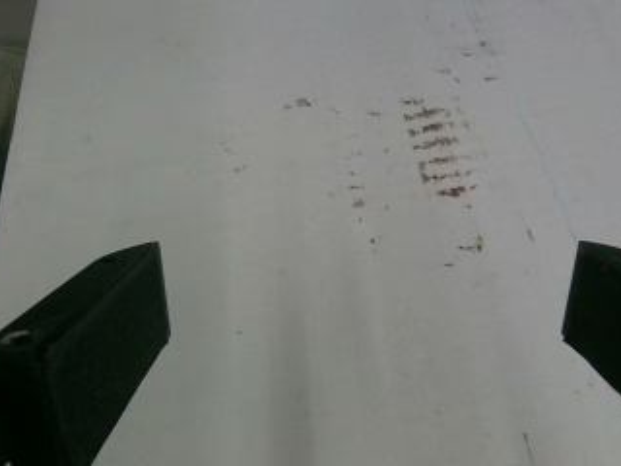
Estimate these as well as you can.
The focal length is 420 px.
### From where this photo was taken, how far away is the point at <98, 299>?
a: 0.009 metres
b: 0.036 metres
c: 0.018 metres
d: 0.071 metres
d

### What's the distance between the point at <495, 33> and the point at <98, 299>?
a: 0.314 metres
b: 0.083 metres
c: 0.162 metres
a

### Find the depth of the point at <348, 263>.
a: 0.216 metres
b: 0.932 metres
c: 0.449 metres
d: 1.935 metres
a

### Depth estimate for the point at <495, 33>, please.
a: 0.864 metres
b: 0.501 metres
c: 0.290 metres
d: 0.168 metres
c

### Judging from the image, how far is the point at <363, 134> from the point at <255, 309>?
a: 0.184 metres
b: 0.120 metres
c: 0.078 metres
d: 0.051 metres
b

